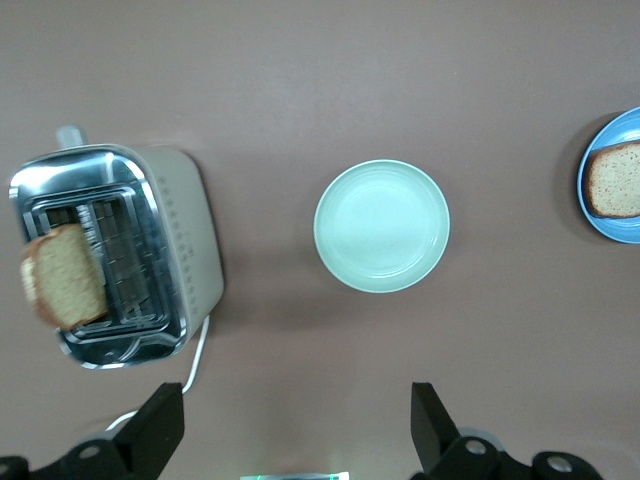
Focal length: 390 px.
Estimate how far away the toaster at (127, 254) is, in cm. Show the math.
Actual size ≈ 24.4 cm
Edges: (91, 145), (162, 357)
Apparent size = sqrt((162 - 91)^2 + (357 - 145)^2) = 224 px
Distance = focal length * actual size / apparent size = 390 * 24.4 / 224 = 42.5 cm
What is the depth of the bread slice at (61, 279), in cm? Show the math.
Actual size ≈ 10.1 cm
Edges: (42, 236), (81, 324)
Apparent size = sqrt((81 - 42)^2 + (324 - 236)^2) = 96 px
Distance = focal length * actual size / apparent size = 390 * 10.1 / 96 = 41.0 cm
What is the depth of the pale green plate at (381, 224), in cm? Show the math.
Actual size ≈ 20.0 cm
Edges: (314, 226), (449, 226)
Apparent size = 449 - 314 = 135 px
Distance = focal length * actual size / apparent size = 390 * 20.0 / 135 = 57.8 cm
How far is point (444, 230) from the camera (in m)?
0.575
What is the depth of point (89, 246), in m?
0.422
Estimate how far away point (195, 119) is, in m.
0.560
